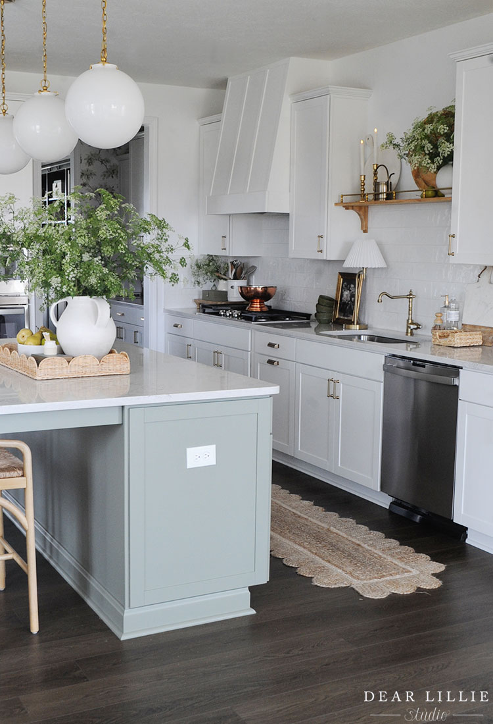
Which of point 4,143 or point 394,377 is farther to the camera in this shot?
point 394,377

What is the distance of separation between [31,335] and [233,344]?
2361 mm

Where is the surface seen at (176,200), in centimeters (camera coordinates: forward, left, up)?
(689, 61, 140)

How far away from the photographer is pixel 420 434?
4.18 metres

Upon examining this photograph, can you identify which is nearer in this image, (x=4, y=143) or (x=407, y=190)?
(x=4, y=143)

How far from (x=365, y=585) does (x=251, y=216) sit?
12.7 feet

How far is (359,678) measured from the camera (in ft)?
8.89

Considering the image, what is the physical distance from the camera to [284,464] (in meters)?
5.49

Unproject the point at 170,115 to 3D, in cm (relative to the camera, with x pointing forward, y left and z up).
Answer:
(676, 64, 209)

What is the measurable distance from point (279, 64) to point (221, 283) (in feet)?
6.53

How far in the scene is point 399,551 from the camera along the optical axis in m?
3.86

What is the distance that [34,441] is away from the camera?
389cm

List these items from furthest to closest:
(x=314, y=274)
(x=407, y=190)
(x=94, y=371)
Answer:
(x=314, y=274), (x=407, y=190), (x=94, y=371)

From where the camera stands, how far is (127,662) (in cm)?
277

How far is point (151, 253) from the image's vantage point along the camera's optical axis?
3.47 meters

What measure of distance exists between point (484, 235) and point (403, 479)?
1.36m

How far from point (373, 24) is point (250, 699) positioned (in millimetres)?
3869

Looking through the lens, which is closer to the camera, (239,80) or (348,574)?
(348,574)

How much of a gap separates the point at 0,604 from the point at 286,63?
13.6 ft

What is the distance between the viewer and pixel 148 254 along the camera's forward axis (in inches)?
136

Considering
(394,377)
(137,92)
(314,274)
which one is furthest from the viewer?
(314,274)

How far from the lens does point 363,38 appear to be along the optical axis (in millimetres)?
5109

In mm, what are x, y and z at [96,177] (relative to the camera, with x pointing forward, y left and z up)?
(8164, 1538, 1889)
